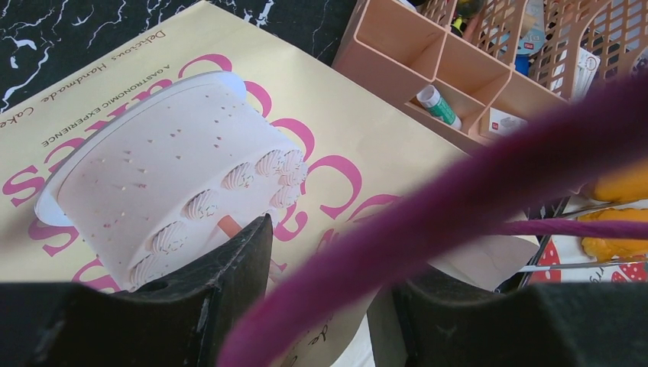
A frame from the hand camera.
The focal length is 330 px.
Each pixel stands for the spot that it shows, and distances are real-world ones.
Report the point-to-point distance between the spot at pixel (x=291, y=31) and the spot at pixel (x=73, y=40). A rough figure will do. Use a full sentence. The actual distance between the spot at pixel (x=291, y=31) and the spot at pixel (x=73, y=40) is close to 21cm.
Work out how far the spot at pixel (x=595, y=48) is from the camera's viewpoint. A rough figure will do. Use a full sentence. The camera is separated from the spot at pixel (x=595, y=48) by 44cm.
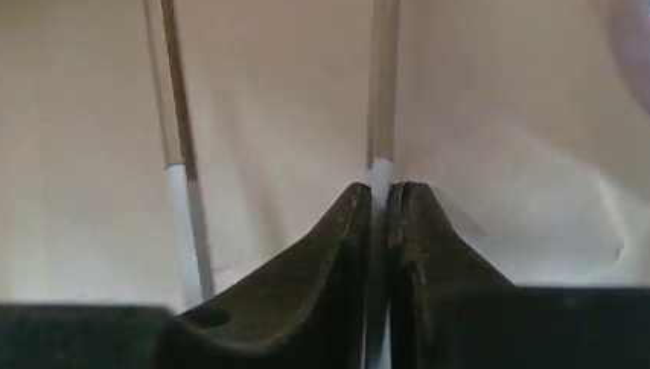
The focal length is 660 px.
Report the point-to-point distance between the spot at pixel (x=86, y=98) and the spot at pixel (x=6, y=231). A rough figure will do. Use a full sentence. The actual distance between the spot at pixel (x=86, y=98) and the spot at pixel (x=6, y=231) is close to 7cm.
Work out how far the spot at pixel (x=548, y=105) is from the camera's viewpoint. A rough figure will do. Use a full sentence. The camera is separated from the spot at pixel (x=548, y=105) by 19cm.
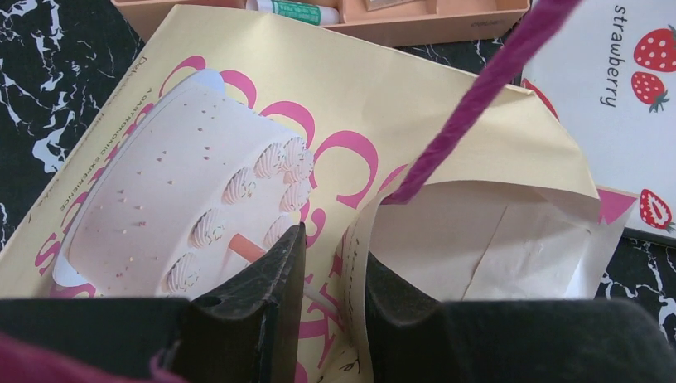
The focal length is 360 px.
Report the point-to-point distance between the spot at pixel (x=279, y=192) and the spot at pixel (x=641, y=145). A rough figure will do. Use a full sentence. The actual distance between the spot at pixel (x=279, y=192) and the spot at pixel (x=641, y=145) is close to 37cm.
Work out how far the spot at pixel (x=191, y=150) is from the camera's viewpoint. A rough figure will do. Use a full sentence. The camera is separated from the spot at pixel (x=191, y=150) by 15cm.
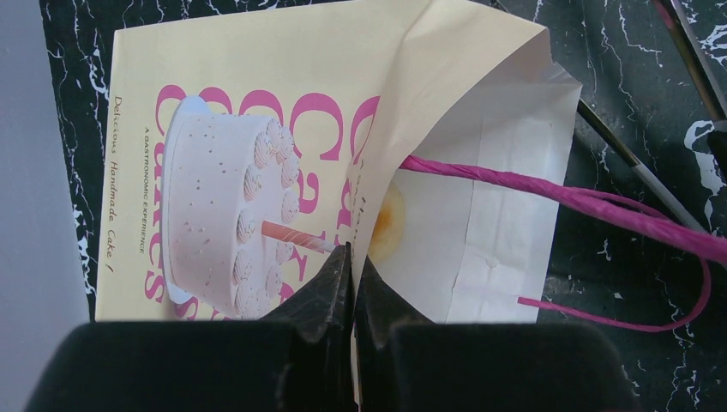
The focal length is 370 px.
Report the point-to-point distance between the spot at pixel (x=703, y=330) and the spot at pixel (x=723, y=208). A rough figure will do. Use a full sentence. The actual distance between the spot at pixel (x=703, y=330) and the spot at pixel (x=723, y=208) is close to 9cm.
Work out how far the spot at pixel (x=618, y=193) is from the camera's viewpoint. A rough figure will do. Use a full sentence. The camera is separated from the spot at pixel (x=618, y=193) by 27cm.
